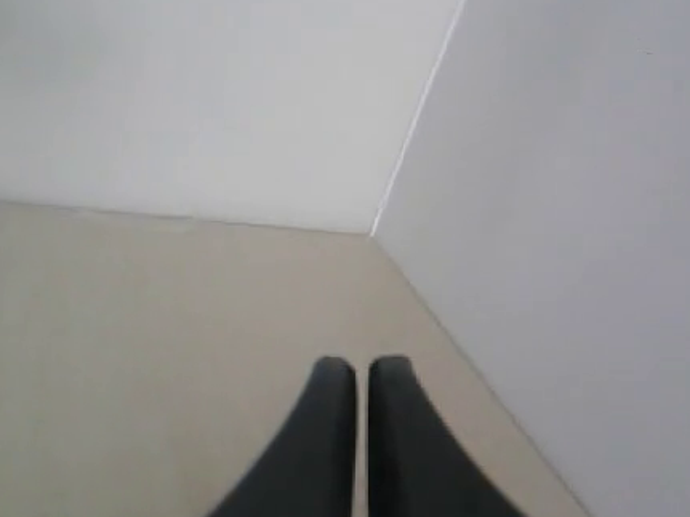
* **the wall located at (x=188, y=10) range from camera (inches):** 28.4
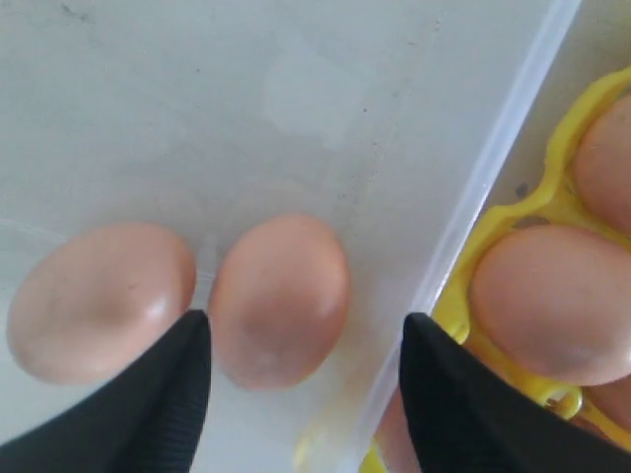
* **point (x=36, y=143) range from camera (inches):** 5.7
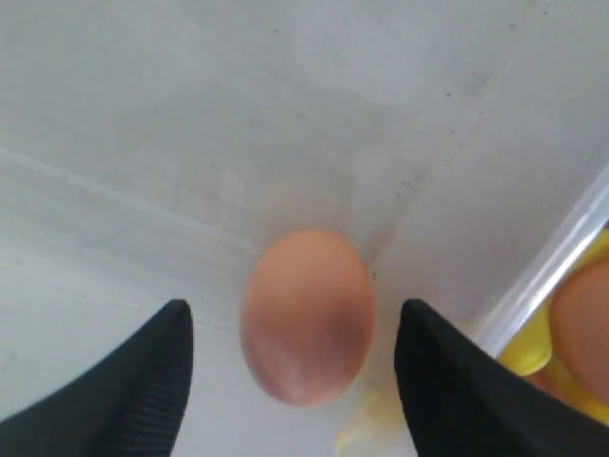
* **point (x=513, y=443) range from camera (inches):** 2.6
